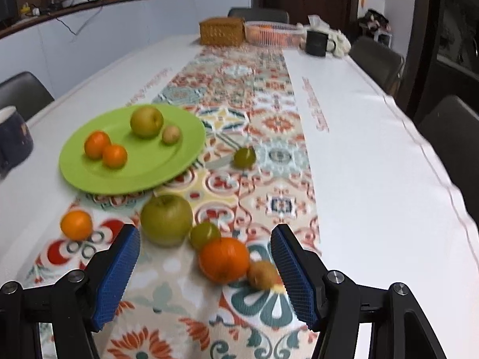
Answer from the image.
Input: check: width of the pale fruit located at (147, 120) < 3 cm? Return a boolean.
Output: False
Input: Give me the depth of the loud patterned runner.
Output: 15.7 cm
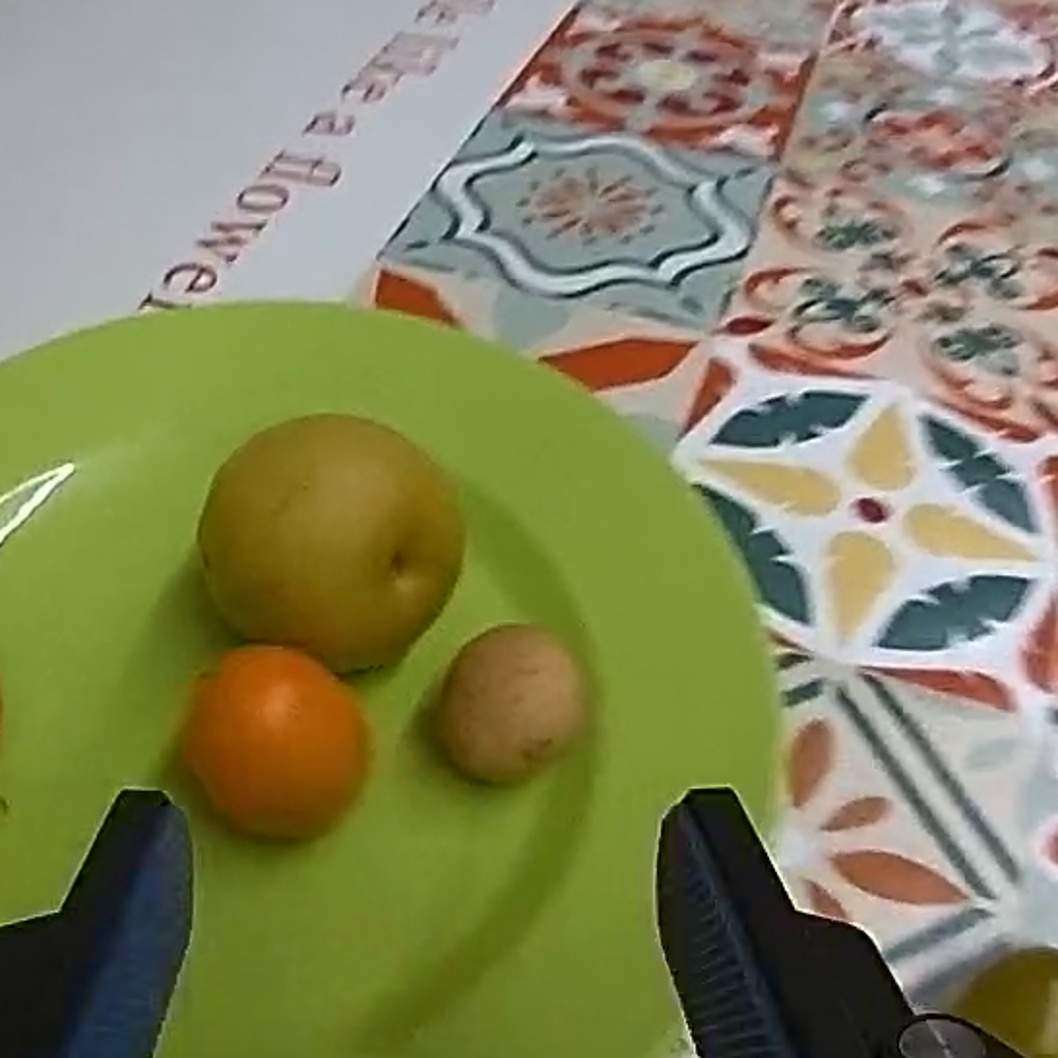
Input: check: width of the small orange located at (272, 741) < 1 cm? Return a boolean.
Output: False
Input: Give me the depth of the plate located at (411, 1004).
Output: 19.0 cm
